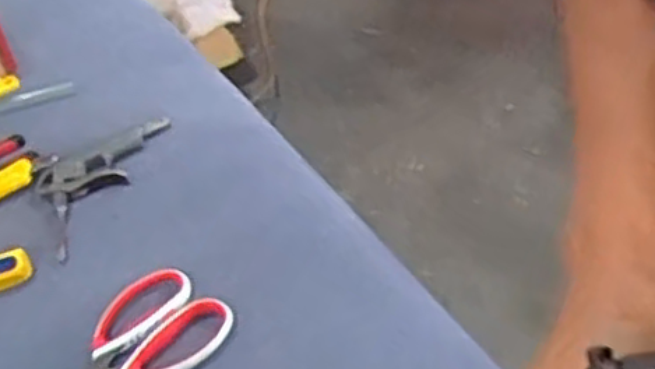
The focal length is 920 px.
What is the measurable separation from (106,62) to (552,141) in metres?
1.14

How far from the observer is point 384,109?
7.762ft

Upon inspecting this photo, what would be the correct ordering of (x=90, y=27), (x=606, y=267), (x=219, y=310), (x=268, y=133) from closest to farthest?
(x=606, y=267), (x=219, y=310), (x=268, y=133), (x=90, y=27)

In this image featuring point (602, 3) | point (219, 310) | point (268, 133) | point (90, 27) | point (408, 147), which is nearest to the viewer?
point (602, 3)

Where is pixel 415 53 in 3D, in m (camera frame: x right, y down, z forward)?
(0.236, -0.351, 2.515)

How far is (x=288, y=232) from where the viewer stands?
0.76 meters

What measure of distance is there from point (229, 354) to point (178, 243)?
0.13m

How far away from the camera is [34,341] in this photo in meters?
0.69

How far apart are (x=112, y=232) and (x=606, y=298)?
0.52 m

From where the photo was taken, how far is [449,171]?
191.2 cm

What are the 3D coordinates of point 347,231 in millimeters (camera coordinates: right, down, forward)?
(16, 38, 755)

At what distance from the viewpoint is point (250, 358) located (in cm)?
66.0

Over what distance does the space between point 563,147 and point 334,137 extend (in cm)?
58.4

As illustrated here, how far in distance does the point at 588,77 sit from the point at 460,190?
1.49m

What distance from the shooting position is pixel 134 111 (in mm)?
934

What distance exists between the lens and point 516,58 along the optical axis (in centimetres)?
200.2

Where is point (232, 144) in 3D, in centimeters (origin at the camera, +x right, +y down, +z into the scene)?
(-9.0, -3.8, 87.1)

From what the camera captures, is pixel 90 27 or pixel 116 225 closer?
pixel 116 225

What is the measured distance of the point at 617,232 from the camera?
1.167ft

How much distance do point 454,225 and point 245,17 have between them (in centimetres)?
87.1

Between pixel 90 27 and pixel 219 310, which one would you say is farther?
pixel 90 27

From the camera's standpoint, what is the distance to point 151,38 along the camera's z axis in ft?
3.40

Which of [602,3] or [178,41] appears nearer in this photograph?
[602,3]
